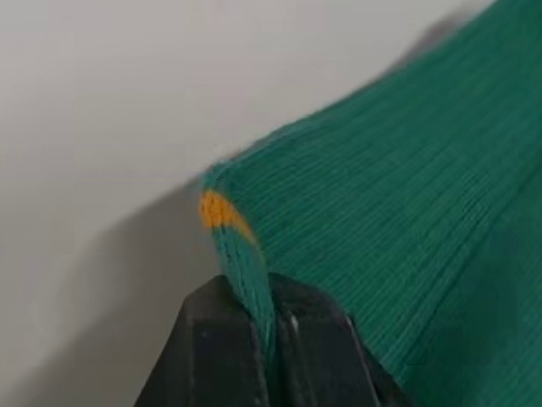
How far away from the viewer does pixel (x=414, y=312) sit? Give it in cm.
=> roughly 11.9 cm
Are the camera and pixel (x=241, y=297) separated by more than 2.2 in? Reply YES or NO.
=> YES
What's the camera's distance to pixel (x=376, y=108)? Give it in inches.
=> roughly 5.7 in
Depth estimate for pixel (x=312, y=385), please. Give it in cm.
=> roughly 6.6 cm
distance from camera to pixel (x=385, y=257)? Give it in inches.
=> roughly 4.8 in
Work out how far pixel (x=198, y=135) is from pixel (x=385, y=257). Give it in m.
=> roughly 0.043 m
